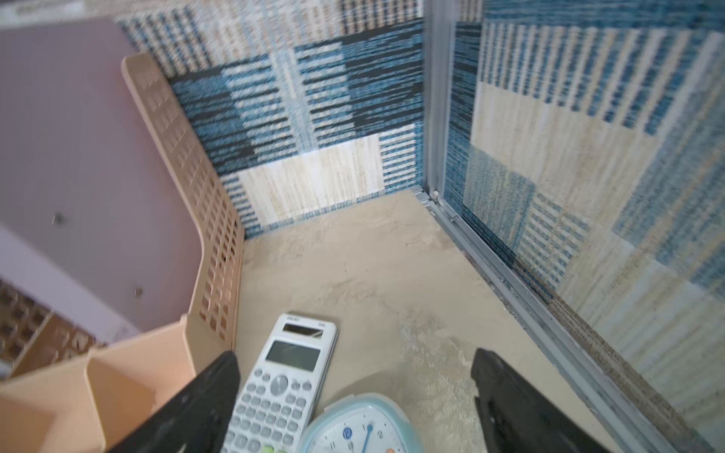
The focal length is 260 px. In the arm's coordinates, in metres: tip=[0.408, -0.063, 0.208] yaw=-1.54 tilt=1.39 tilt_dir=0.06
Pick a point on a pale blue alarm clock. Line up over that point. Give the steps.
Pale blue alarm clock: at (363, 429)
Going straight down, the gripper lands: below the image
Gap right in the image ≈ -0.025 m
Gap up in the image ≈ 0.028 m
Image right, in the arm's axes = (cos(yaw), sin(yaw)) = (cos(-1.54), sin(-1.54)) = (0.031, -1.000)
Image up, in the arm's axes = (-sin(yaw), cos(yaw)) = (1.000, 0.031)
Move = gap right × image right + gap up × image up = -0.025 × (0.031, -1.000) + 0.028 × (1.000, 0.031) = (0.027, 0.026) m
Target = tip + move = (0.408, -0.063) + (0.027, 0.026) = (0.435, -0.037) m
Distance to move = √(0.027² + 0.026²) = 0.037 m
Already lined up (within 0.02 m)? 0.037 ≥ 0.02, so no
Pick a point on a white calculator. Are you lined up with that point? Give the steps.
White calculator: at (283, 386)
Going straight down, the gripper lands: below the image
Gap right in the image ≈ -0.109 m
Gap up in the image ≈ 0.069 m
Image right, in the arm's axes = (cos(yaw), sin(yaw)) = (cos(-1.54), sin(-1.54)) = (0.031, -1.000)
Image up, in the arm's axes = (-sin(yaw), cos(yaw)) = (1.000, 0.031)
Move = gap right × image right + gap up × image up = -0.109 × (0.031, -1.000) + 0.069 × (1.000, 0.031) = (0.066, 0.111) m
Target = tip + move = (0.408, -0.063) + (0.066, 0.111) = (0.474, 0.048) m
Distance to move = √(0.066² + 0.111²) = 0.129 m
Lined up (within 0.02 m)? 0.129 ≥ 0.02, so no
